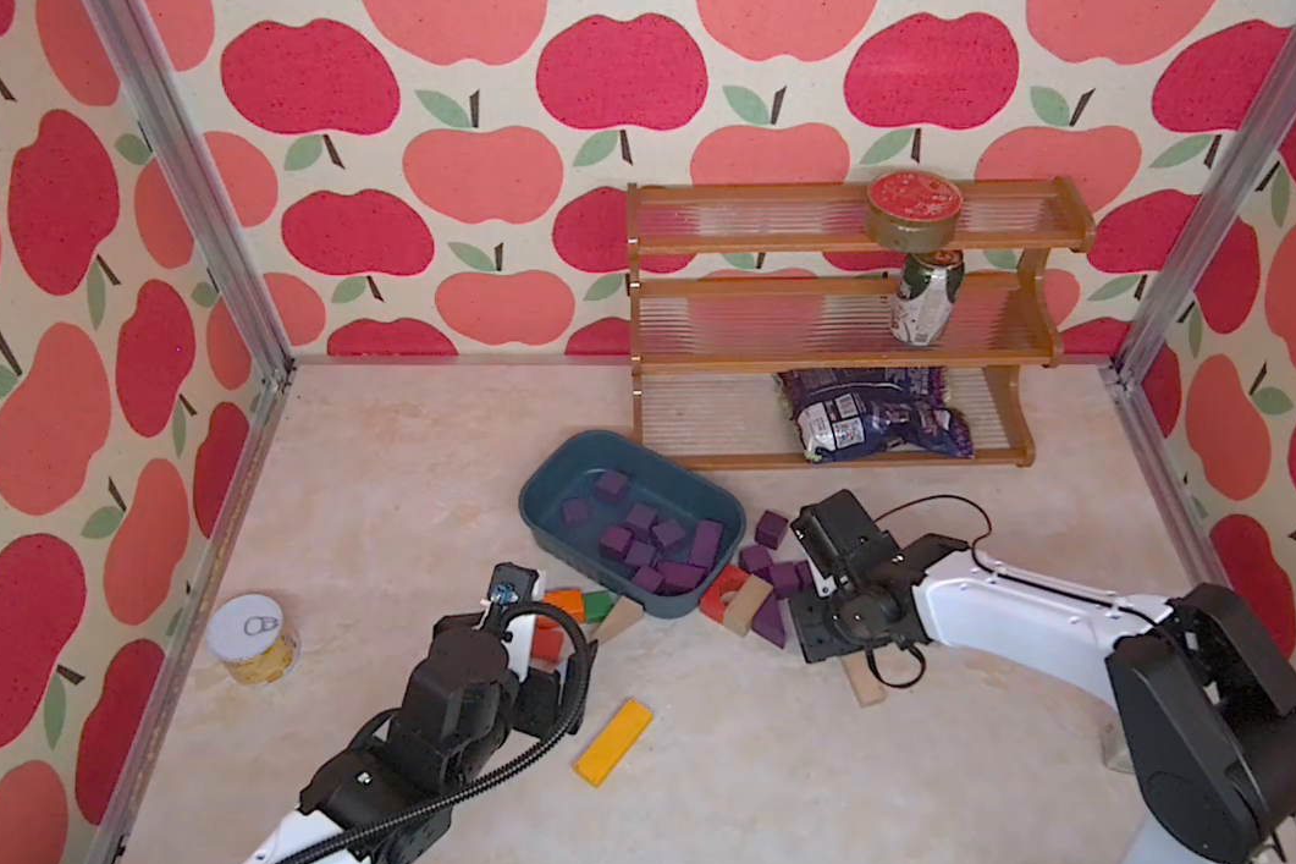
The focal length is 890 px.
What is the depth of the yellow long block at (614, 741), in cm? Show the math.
True span ≈ 9.5 cm
Edges: (579, 776), (649, 706)
Span in pixels = sqrt((649 - 579)^2 + (776 - 706)^2) = 99 px
Distance = focal length * true span / span in pixels = 890 * 9.5 / 99 = 85.4 cm
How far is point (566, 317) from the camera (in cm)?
122.1
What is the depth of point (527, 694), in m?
0.733
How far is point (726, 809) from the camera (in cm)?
86.3
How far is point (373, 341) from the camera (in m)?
1.254
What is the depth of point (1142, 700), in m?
0.483
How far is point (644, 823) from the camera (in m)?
0.850
